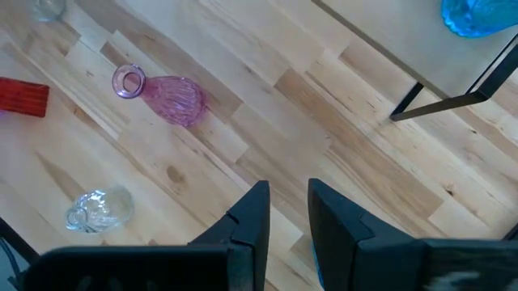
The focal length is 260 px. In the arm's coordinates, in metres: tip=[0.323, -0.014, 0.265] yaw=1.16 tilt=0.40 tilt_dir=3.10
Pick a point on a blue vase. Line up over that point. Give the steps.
Blue vase: at (475, 17)
Spot straight below the gripper: (300, 160)
Error right in the picture ≈ 0.130 m
Error up in the picture ≈ 0.114 m
Picture right, in the arm's axes = (cos(yaw), sin(yaw)) = (cos(1.16), sin(1.16)) = (0.399, 0.917)
Picture up, in the arm's axes = (-sin(yaw), cos(yaw)) = (-0.917, 0.399)
Move = error right * picture right + error up * picture up = 0.130 * (0.399, 0.917) + 0.114 * (-0.917, 0.399) = (-0.053, 0.165) m
Goal = tip + move = (0.323, -0.014) + (-0.053, 0.165) = (0.270, 0.151) m
Length of the move = sqrt((-0.053)^2 + 0.165^2) = 0.173 m
Lined up to begin with (within 0.02 m)? 0.173 >= 0.02, so no
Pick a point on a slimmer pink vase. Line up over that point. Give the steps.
Slimmer pink vase: at (171, 94)
Spot straight below the gripper: (300, 160)
Error right in the picture ≈ -0.151 m
Error up in the picture ≈ 0.082 m
Picture right, in the arm's axes = (cos(yaw), sin(yaw)) = (cos(1.16), sin(1.16)) = (0.399, 0.917)
Picture up, in the arm's axes = (-sin(yaw), cos(yaw)) = (-0.917, 0.399)
Move = error right * picture right + error up * picture up = -0.151 * (0.399, 0.917) + 0.082 * (-0.917, 0.399) = (-0.135, -0.106) m
Goal = tip + move = (0.323, -0.014) + (-0.135, -0.106) = (0.188, -0.120) m
Length of the move = sqrt((-0.135)^2 + (-0.106)^2) = 0.172 m
Lined up to begin with (within 0.02 m)? 0.172 >= 0.02, so no
